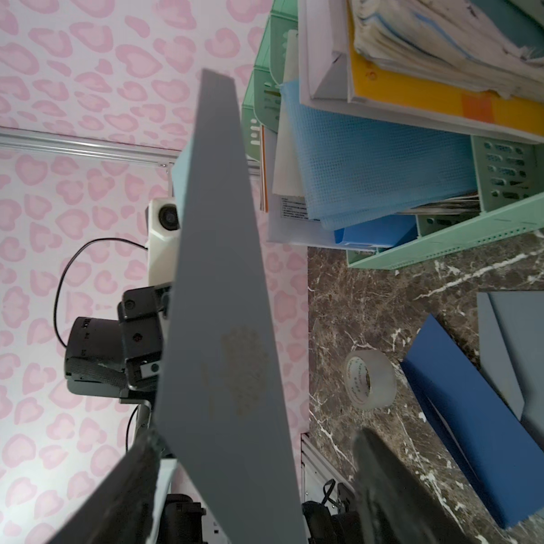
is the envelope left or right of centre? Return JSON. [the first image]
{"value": "right"}

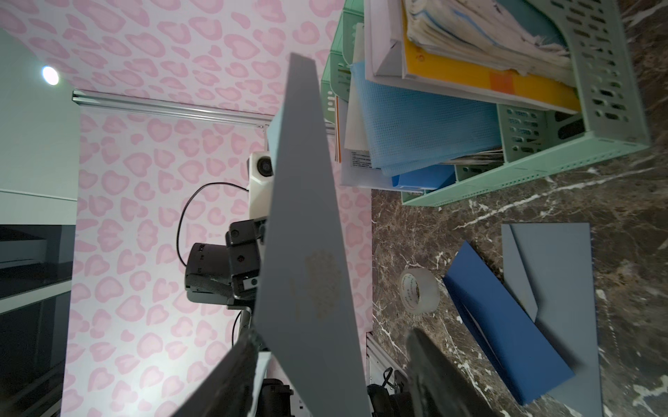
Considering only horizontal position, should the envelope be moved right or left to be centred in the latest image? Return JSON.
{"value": "left"}

